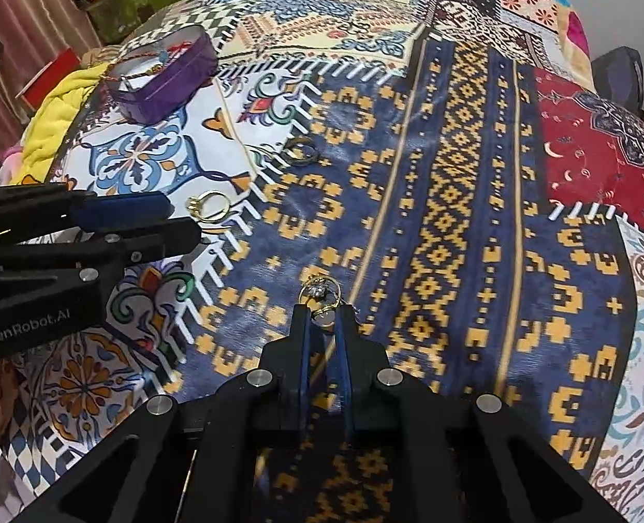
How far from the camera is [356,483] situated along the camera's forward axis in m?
0.090

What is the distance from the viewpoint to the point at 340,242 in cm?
15.4

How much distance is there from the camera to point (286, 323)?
0.138 m

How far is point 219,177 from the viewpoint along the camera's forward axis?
0.566ft

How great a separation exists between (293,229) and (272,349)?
75 millimetres

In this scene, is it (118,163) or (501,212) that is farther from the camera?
(118,163)

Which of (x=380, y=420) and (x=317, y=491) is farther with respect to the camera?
(x=317, y=491)

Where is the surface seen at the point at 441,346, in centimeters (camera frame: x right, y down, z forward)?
(4.2, 3.1, 10.6)

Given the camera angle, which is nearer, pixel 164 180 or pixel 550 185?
pixel 550 185

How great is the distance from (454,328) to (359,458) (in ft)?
0.183

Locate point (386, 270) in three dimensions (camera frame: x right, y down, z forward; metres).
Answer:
(0.030, 0.004, 0.145)

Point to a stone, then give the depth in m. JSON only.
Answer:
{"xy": [320, 295], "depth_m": 0.143}

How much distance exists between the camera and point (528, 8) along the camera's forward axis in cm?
36.3

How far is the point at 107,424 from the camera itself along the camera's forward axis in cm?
10.8

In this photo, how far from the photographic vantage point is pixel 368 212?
16.0cm

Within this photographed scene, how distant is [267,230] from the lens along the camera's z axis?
0.518ft

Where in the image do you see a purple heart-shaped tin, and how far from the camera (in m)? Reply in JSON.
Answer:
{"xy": [172, 82], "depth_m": 0.192}

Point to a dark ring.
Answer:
(302, 152)

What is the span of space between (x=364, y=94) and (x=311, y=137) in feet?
0.149

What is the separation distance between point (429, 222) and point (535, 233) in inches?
2.03
